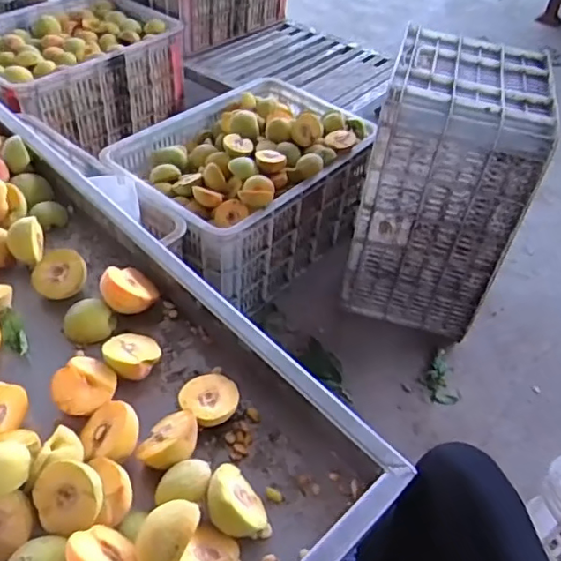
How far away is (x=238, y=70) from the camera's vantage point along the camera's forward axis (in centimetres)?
172.9

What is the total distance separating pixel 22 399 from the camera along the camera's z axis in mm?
584

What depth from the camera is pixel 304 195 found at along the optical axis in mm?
1151

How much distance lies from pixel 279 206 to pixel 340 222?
308 mm

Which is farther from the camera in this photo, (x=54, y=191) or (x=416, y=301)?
(x=416, y=301)

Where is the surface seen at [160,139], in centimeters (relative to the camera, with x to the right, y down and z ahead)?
(-26.2, -30.9, 126.9)

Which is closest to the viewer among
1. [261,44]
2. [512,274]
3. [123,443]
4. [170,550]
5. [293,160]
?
[170,550]

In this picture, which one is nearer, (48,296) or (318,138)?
(48,296)

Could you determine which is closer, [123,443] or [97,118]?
[123,443]

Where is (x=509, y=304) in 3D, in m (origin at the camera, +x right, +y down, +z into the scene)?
(0.519, 0.055, 1.292)

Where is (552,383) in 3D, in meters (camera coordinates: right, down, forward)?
(0.562, 0.212, 1.178)

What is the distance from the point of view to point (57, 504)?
49.1 cm

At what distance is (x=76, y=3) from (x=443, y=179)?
1.240m

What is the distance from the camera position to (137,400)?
632 mm

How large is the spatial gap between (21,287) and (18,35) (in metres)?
1.017

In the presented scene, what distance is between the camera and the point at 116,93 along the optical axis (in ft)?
4.843

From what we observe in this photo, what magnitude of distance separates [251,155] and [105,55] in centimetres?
53.0

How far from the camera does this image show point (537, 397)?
1159 mm

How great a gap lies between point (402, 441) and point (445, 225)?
0.408m

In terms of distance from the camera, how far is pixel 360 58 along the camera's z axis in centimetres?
184.8

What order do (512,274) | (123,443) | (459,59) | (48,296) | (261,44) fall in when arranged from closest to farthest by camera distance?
(123,443) → (48,296) → (459,59) → (512,274) → (261,44)

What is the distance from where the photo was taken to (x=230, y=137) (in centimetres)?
119.2

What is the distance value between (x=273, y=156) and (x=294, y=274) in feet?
0.968
